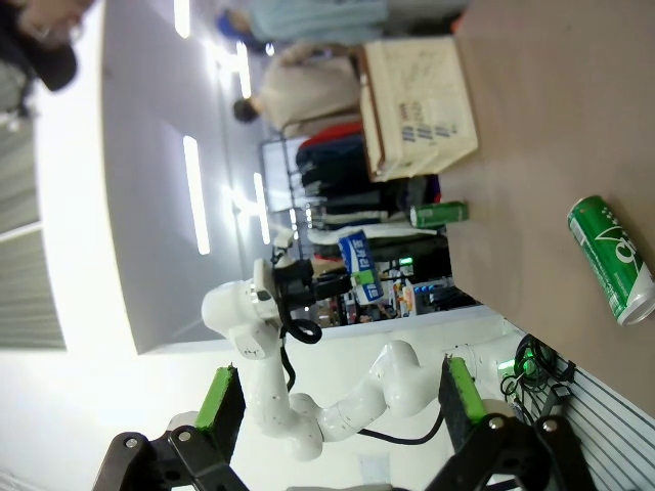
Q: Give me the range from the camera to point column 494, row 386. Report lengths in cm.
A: 83.4 cm
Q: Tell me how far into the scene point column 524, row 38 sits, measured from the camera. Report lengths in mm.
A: 414 mm
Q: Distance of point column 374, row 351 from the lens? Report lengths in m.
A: 1.624 m
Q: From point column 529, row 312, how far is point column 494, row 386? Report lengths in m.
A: 0.358 m
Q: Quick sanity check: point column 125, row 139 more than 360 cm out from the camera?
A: nope
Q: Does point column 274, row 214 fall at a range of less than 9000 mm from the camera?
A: yep
